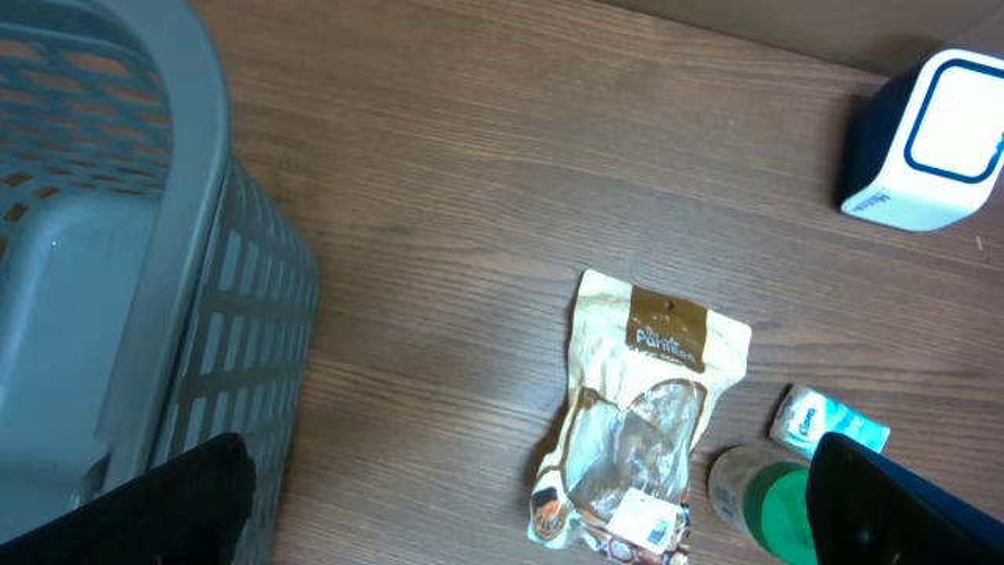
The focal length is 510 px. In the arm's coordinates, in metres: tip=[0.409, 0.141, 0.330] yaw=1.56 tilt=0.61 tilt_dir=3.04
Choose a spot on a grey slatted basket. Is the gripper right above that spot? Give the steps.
Grey slatted basket: pixel (159, 267)
Going straight down, the gripper lands at: (477, 383)
Error right in the image ≈ -0.103 m
Error up in the image ≈ 0.046 m
Image right, in the arm's axes = (cos(yaw), sin(yaw)) = (cos(1.56), sin(1.56)) = (0.011, 1.000)
Image up, in the arm's axes = (-sin(yaw), cos(yaw)) = (-1.000, 0.011)
Move = error right × image right + error up × image up = -0.103 × (0.011, 1.000) + 0.046 × (-1.000, 0.011) = (-0.047, -0.102) m
Goal = tip + move = (0.409, 0.141) + (-0.047, -0.102) = (0.362, 0.039) m
Distance to move = √((-0.047)² + (-0.102)²) = 0.112 m
Lined up (within 0.02 m)? 0.112 ≥ 0.02, so no
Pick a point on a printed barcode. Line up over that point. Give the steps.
Printed barcode: pixel (656, 534)
Going straight down, the gripper lands at: (477, 383)
Error right in the image ≈ 0.138 m
Error up in the image ≈ -0.112 m
Image right, in the arm's axes = (cos(yaw), sin(yaw)) = (cos(1.56), sin(1.56)) = (0.011, 1.000)
Image up, in the arm's axes = (-sin(yaw), cos(yaw)) = (-1.000, 0.011)
Move = error right × image right + error up × image up = 0.138 × (0.011, 1.000) + (-0.112) × (-1.000, 0.011) = (0.114, 0.137) m
Goal = tip + move = (0.409, 0.141) + (0.114, 0.137) = (0.523, 0.278) m
Distance to move = √(0.114² + 0.137²) = 0.178 m
Lined up before moving (within 0.02 m)? 0.178 ≥ 0.02, so no
